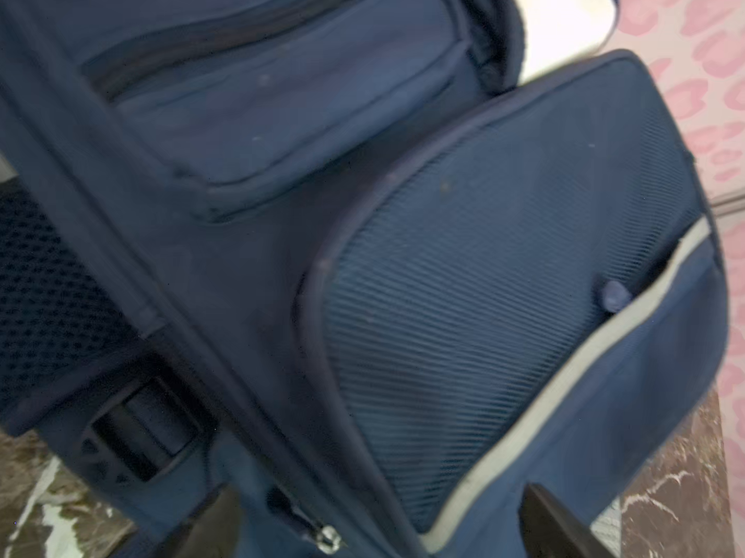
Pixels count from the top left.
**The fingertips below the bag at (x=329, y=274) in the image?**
yes

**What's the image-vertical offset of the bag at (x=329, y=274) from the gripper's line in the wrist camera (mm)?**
up: 52

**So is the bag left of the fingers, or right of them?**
left

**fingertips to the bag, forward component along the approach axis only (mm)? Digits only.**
25

